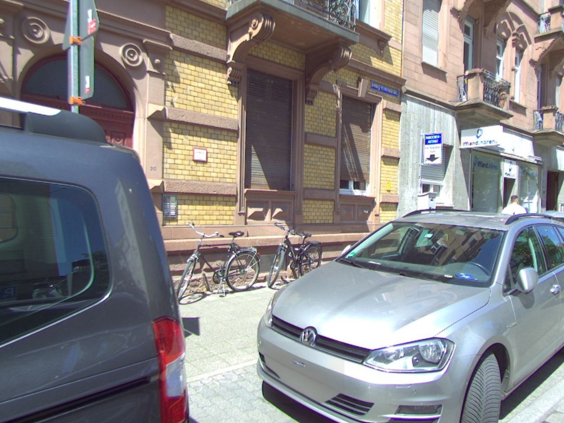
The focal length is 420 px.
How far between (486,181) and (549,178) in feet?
23.2

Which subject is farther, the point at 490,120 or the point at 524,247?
the point at 490,120

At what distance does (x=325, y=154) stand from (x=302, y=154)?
633mm

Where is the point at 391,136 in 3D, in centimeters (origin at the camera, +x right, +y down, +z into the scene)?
(265, -171, 999)

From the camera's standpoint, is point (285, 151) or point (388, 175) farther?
point (388, 175)

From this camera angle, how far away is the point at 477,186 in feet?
46.9

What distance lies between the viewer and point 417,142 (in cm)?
998

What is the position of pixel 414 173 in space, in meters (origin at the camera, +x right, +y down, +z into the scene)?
(3.56, -0.96, 11.14)

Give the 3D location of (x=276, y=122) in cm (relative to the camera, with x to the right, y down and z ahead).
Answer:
(-9, -162, 790)

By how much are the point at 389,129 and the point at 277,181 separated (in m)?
3.65

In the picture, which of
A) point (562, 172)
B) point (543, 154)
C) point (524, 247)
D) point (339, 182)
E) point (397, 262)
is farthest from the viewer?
point (562, 172)

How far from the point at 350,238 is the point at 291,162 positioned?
4130 millimetres

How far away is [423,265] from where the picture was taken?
4.39m

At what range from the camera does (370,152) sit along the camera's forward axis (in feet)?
31.2

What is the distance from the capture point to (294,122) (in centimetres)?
801

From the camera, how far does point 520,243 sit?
11.4 feet

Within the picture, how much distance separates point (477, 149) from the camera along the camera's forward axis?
1289 centimetres

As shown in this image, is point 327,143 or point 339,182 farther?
point 339,182

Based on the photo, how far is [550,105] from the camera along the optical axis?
15.1 m

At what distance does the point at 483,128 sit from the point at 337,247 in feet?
30.0

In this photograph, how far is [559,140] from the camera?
17.4 m

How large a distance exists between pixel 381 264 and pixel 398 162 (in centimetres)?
616

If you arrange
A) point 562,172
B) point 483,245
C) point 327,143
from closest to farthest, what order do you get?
point 483,245 < point 327,143 < point 562,172
